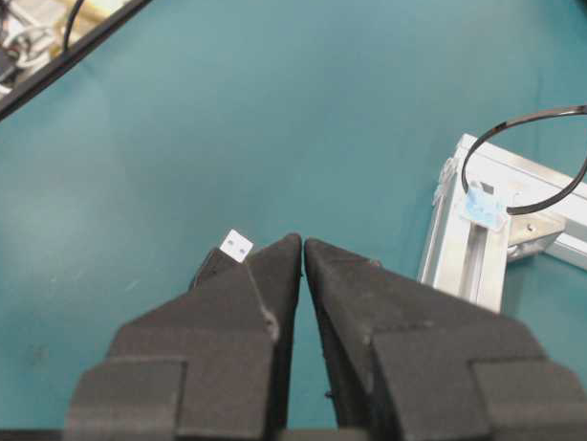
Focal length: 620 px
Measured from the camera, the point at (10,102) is 29.4 cm away.
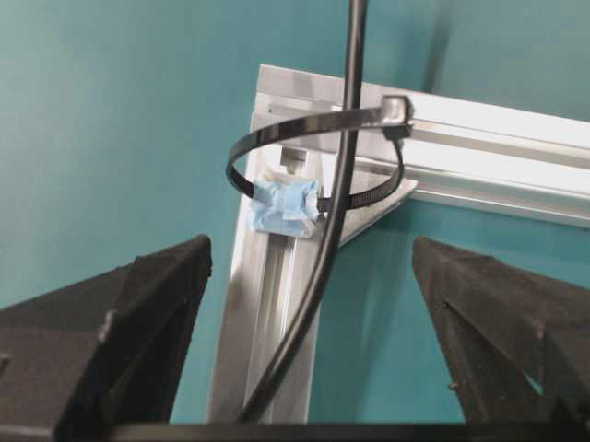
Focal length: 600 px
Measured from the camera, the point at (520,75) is 24.8 cm away.
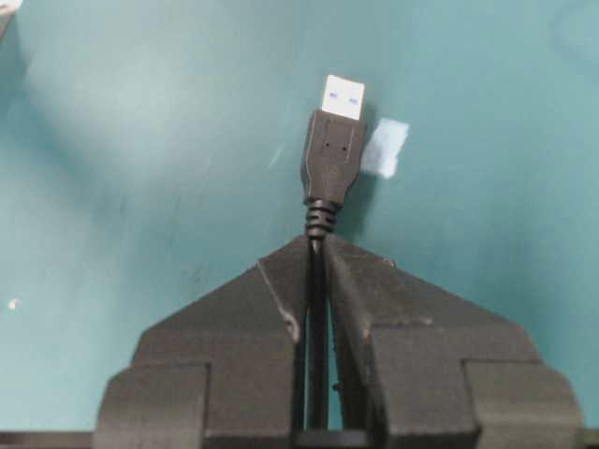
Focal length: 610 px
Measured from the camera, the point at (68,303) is 17.3 cm away.
